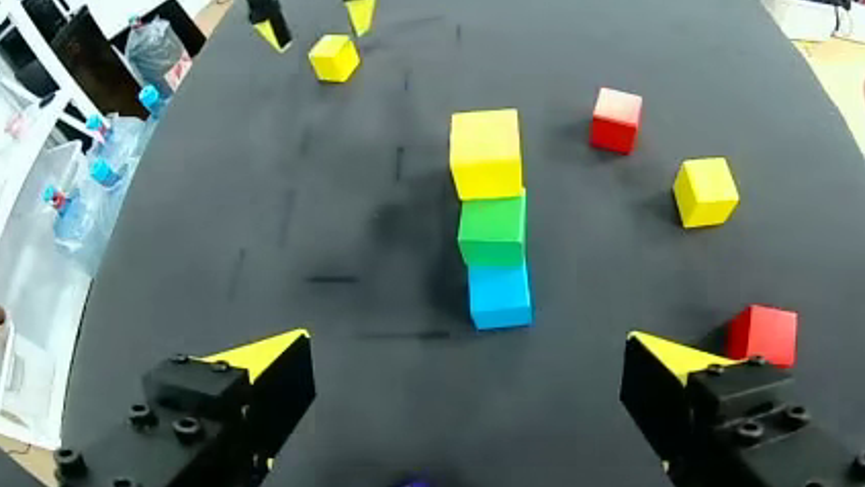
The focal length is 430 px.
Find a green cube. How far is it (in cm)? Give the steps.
Position in the image: (493, 224)
Edge pixels: (491, 199), (491, 267)
Span in pixels = 267 - 199 = 68 px
Physical span ~ 3.3 cm
Depth = focal length * physical span / span in pixels = 430 * 3.3 / 68 = 20.9 cm
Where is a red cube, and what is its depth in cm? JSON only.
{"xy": [616, 119], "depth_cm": 26.0}
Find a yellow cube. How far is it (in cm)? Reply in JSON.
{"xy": [706, 197], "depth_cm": 21.8}
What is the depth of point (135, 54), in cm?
150.1
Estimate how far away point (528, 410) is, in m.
0.20
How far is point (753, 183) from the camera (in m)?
0.25
